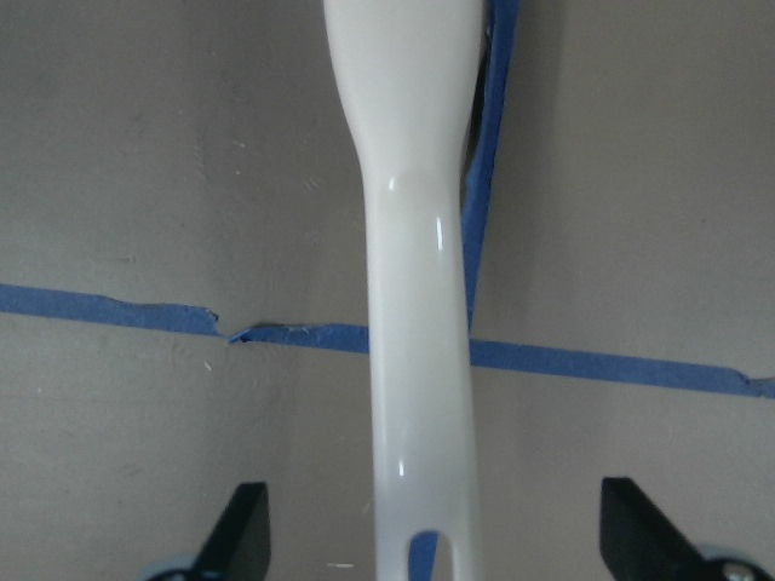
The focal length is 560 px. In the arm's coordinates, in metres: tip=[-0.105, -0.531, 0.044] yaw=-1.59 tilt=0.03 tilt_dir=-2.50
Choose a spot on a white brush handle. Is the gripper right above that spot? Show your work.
White brush handle: at (405, 55)
Where the gripper would land: (432, 497)
Gap right in the picture: about -0.007 m
Gap up in the picture: about 0.117 m
Picture right, in the arm's axes = (cos(yaw), sin(yaw)) = (cos(-1.59), sin(-1.59)) = (-0.019, -1.000)
Picture up, in the arm's axes = (-sin(yaw), cos(yaw)) = (1.000, -0.019)
Move = gap right * picture right + gap up * picture up = -0.007 * (-0.019, -1.000) + 0.117 * (1.000, -0.019) = (0.117, 0.005) m
Target = tip + move = (-0.105, -0.531) + (0.117, 0.005) = (0.012, -0.526) m
Length of the move = sqrt(0.117^2 + 0.005^2) = 0.117 m
Lined up (within 0.02 m)? 0.117 >= 0.02, so no
